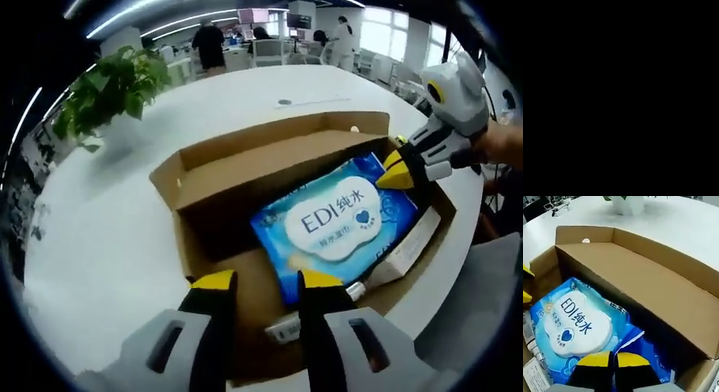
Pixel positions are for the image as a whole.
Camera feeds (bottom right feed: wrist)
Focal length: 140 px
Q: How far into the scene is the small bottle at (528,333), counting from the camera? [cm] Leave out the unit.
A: 18.2
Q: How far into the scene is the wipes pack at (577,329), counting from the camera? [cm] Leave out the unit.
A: 14.1
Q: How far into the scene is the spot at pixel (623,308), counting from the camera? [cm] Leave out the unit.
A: 14.1
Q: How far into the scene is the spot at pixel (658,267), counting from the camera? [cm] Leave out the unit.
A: 24.1
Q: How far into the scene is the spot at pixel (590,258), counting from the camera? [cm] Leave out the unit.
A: 19.8
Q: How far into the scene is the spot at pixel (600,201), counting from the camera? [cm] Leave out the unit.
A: 83.5
